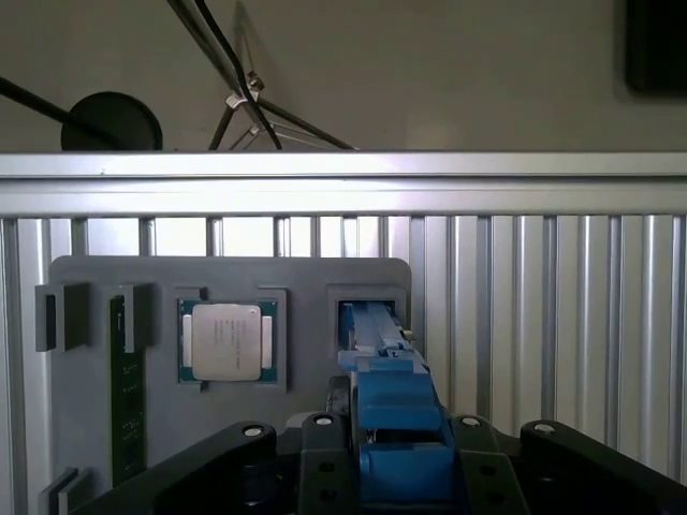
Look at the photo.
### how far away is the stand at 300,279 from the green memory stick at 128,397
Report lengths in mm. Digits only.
113

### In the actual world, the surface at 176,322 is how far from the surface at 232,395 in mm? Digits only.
52

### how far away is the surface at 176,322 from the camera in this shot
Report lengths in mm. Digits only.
235

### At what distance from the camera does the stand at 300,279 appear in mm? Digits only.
245

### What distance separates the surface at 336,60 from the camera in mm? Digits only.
1053

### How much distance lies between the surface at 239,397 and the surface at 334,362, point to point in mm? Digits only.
57

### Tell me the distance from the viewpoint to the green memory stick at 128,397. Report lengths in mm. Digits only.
230

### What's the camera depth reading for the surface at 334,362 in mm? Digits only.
241

